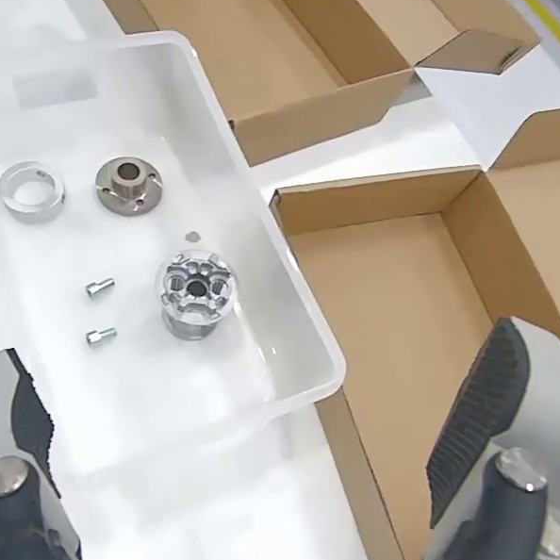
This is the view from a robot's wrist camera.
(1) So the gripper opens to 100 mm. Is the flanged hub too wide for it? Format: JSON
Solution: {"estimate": false}
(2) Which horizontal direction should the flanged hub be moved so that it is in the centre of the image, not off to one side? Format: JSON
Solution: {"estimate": "right"}
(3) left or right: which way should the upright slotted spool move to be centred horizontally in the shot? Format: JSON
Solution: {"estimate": "right"}
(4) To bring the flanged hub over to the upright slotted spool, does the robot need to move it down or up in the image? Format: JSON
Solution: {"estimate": "down"}
